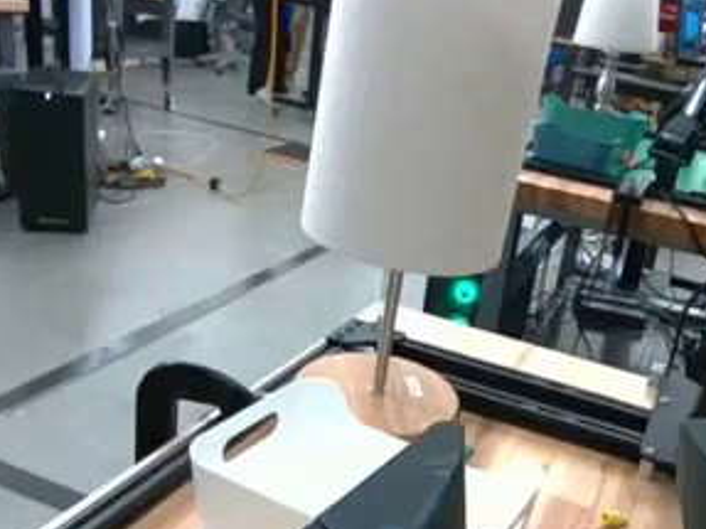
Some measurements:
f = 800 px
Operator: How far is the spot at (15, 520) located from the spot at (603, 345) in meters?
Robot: 1.75
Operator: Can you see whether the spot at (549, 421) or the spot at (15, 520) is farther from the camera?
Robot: spot at (15, 520)
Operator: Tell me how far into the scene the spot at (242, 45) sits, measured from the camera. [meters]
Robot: 6.43
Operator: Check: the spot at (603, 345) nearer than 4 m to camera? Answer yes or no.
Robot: Yes.
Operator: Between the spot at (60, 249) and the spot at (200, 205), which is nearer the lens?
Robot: spot at (60, 249)
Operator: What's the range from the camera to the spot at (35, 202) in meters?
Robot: 3.68
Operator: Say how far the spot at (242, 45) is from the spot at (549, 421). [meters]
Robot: 6.08
